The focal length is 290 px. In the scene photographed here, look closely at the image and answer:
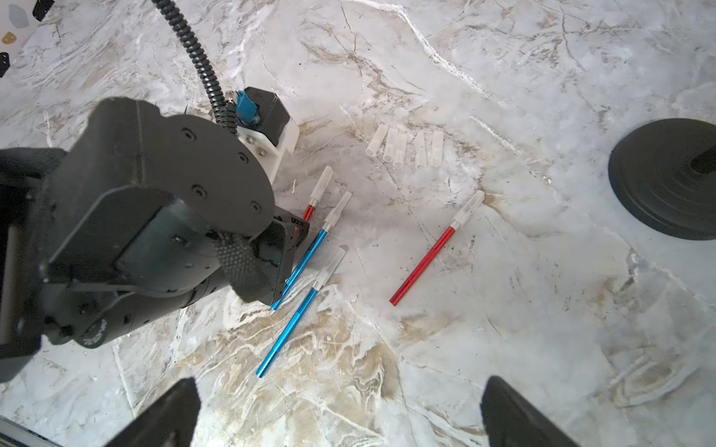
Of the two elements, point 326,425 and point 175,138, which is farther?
point 326,425

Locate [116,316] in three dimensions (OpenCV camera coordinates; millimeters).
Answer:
(-117, 42, 133)

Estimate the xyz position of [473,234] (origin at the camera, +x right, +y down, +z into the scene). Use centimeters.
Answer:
(11.6, 1.1, 30.4)

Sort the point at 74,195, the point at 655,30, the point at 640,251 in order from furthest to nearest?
the point at 655,30 > the point at 640,251 > the point at 74,195

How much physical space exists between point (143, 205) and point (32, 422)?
1.289 ft

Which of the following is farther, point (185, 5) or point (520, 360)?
point (185, 5)

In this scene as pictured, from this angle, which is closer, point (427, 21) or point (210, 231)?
point (210, 231)

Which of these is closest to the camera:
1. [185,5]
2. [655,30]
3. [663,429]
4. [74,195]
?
[74,195]

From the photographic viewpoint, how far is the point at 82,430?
28.0 centimetres

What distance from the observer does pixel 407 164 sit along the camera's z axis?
0.339m

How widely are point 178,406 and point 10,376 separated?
9.3 cm

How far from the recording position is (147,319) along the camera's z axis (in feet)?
0.494

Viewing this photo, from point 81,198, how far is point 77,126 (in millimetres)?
495

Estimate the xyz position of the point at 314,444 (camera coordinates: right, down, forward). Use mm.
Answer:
(-40, 184, 256)

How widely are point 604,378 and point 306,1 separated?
1.858 feet

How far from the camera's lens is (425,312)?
11.16 inches

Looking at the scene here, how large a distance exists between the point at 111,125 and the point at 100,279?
59 millimetres

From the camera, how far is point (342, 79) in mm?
394

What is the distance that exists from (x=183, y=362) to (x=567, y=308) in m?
0.375

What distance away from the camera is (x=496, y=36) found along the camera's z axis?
0.387 metres

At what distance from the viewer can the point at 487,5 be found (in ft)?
1.335

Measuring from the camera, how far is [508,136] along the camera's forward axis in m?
0.337

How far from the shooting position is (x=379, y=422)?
0.841 ft
